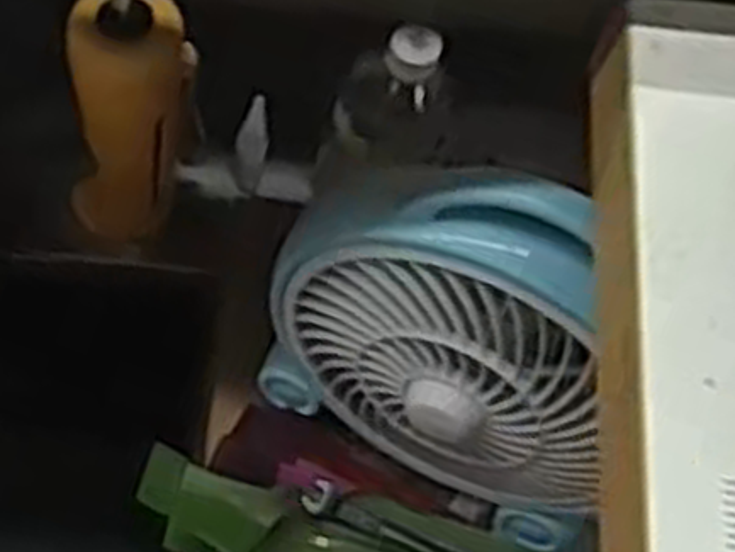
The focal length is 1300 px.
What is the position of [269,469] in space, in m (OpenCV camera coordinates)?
(-0.055, 0.107, 0.716)

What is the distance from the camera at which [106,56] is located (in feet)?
2.467

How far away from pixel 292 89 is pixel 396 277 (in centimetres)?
31.2

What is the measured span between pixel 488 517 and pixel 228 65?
0.340 m

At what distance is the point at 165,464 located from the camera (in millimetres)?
712

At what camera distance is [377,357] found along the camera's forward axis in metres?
0.640

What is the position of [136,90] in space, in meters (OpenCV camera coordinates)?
(-0.137, -0.110, 0.769)

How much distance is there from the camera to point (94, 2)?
745mm

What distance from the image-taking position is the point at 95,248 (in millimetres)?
954

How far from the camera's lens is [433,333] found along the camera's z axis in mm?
607

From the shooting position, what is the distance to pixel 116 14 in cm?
74.1

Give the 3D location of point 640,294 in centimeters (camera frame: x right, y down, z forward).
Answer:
(7.9, 0.7, 41.3)

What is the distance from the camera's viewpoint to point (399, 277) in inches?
23.60

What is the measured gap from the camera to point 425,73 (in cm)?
81.0
